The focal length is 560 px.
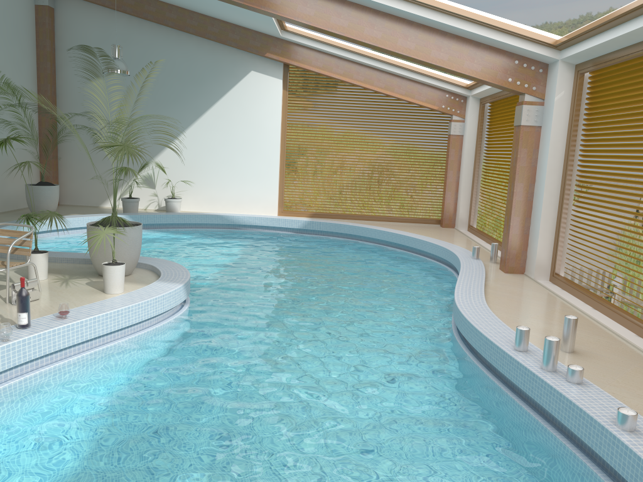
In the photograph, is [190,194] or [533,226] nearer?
[533,226]

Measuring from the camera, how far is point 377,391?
4.62 metres

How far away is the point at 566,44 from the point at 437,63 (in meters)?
1.68

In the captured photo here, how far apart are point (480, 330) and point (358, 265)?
178 inches

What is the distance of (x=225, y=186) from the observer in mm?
13610

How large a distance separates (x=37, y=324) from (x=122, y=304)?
0.86m

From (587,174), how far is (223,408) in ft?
48.4

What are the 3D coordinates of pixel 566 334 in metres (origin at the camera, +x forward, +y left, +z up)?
(5.04, -2.22, -0.85)

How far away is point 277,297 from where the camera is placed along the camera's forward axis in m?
7.34

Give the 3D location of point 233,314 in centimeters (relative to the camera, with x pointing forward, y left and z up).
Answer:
(654, 104, -86)

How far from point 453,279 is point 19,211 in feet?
31.0

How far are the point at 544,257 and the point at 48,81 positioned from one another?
37.7 ft

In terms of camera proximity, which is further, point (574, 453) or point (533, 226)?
point (533, 226)

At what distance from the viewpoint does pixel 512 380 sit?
15.3 ft

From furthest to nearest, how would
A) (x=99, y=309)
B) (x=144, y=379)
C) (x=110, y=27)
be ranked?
(x=110, y=27)
(x=99, y=309)
(x=144, y=379)

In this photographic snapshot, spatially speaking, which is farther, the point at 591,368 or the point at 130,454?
the point at 591,368

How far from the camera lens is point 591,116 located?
25.0 ft

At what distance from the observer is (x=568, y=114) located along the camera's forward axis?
7.63 meters

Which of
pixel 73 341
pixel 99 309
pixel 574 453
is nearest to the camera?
pixel 574 453

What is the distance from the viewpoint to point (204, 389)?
14.8 ft

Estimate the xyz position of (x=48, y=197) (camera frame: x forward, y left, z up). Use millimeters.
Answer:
(11722, 5743, 919)

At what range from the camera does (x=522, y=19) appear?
16.8m

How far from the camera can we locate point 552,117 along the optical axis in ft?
25.1
